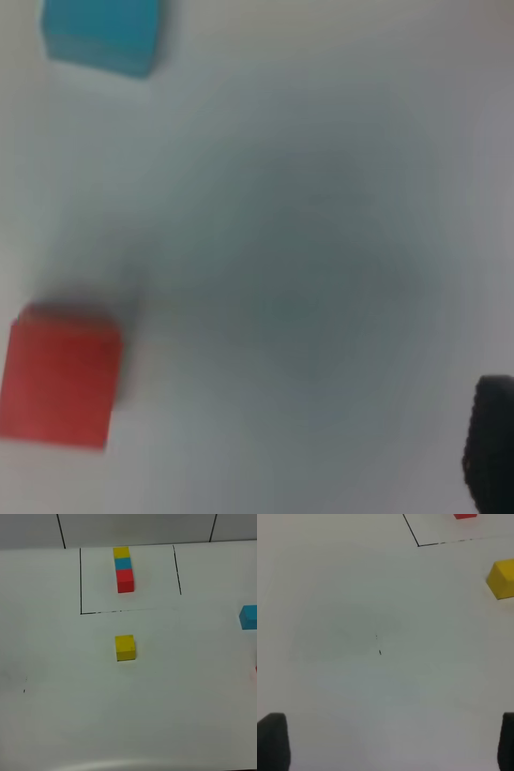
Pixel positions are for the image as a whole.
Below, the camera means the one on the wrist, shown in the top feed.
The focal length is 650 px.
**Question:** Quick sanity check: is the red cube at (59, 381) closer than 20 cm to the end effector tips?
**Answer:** yes

